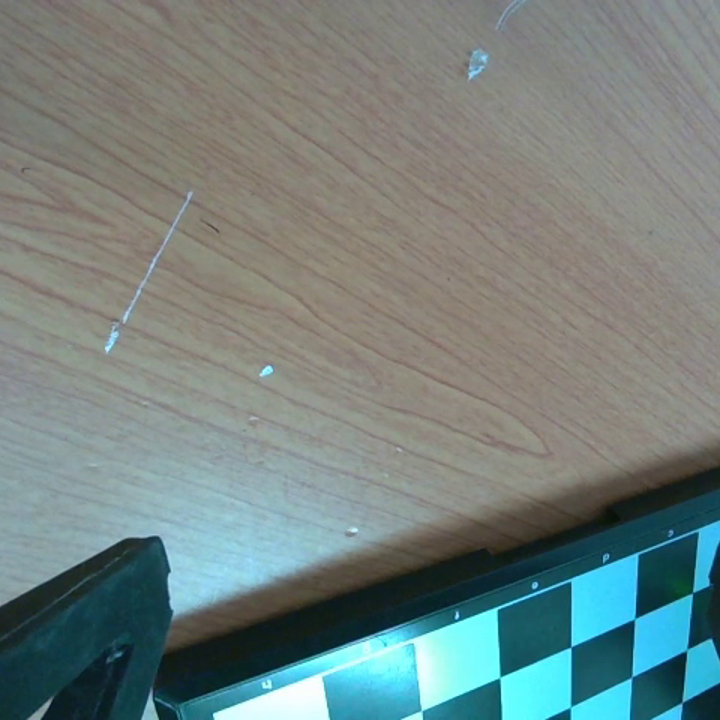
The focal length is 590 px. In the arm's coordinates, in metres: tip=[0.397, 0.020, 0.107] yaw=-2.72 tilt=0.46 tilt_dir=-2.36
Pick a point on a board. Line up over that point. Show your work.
Board: at (599, 636)
Going straight down, the gripper lands at: (310, 401)
Error right in the image ≈ 0.105 m
Error up in the image ≈ -0.110 m
Image right, in the arm's axes = (cos(yaw), sin(yaw)) = (cos(-2.72), sin(-2.72)) = (-0.912, -0.409)
Image up, in the arm's axes = (-sin(yaw), cos(yaw)) = (0.409, -0.912)
Move = error right × image right + error up × image up = 0.105 × (-0.912, -0.409) + (-0.110) × (0.409, -0.912) = (-0.141, 0.057) m
Target = tip + move = (0.397, 0.020) + (-0.141, 0.057) = (0.256, 0.077) m
Length of the move = √((-0.141)² + 0.057²) = 0.152 m
Lined up already (within 0.02 m)? 0.152 ≥ 0.02, so no
